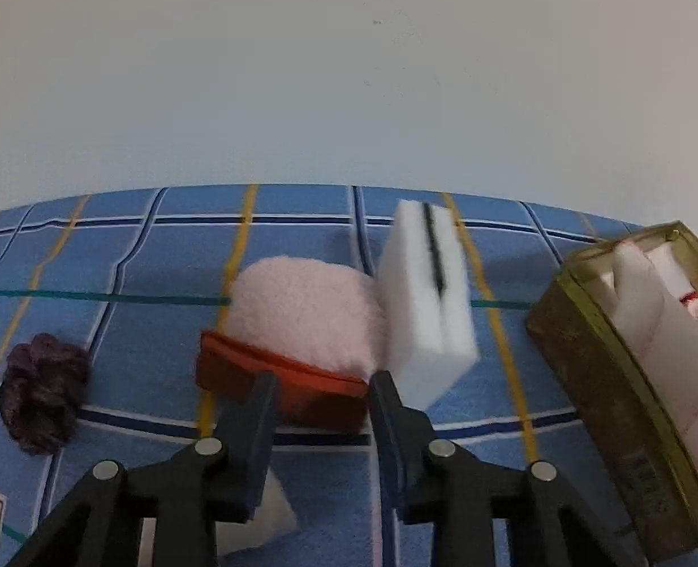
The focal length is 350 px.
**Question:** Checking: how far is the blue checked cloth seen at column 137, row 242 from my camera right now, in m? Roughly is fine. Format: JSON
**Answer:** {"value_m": 0.22}

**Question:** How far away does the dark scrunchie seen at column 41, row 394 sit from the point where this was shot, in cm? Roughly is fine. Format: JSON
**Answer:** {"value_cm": 11}

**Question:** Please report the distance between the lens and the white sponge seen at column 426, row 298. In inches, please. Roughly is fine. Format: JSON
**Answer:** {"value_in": 5}

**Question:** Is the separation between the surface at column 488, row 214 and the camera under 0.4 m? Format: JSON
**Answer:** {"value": true}

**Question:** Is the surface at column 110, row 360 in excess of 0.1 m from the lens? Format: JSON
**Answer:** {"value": true}

